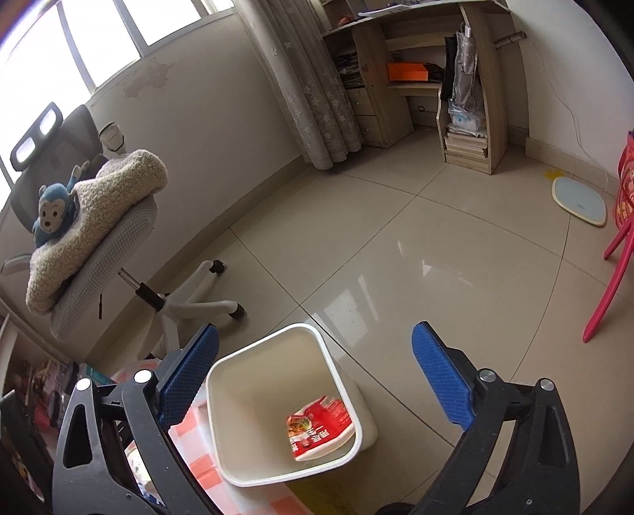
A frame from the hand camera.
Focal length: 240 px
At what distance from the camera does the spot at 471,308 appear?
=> roughly 517 mm
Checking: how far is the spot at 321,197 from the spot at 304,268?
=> roughly 418 mm
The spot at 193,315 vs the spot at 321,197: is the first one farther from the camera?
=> nope
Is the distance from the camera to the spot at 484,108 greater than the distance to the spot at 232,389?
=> yep
